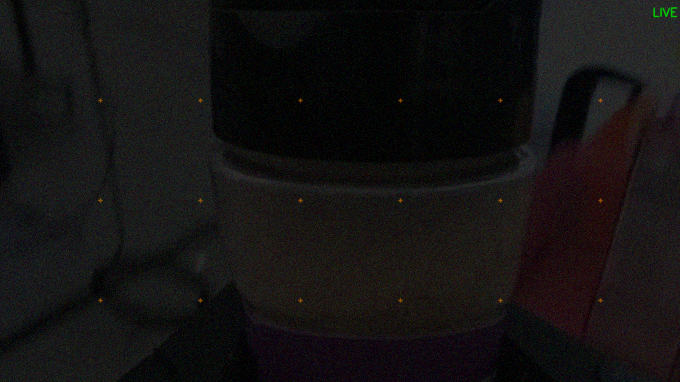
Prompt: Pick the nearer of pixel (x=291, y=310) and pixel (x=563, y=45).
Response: Pixel (x=291, y=310)

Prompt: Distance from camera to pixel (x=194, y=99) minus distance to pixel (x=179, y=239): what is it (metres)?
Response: Approximately 0.91m

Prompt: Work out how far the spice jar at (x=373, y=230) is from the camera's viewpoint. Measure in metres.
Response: Approximately 0.07m

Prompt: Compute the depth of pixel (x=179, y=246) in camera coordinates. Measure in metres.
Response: Approximately 1.71m

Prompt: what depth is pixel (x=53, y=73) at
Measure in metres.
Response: Approximately 2.77m

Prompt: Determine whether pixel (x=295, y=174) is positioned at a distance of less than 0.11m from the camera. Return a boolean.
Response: True

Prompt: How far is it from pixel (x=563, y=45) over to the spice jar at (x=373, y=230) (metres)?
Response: Approximately 3.51m

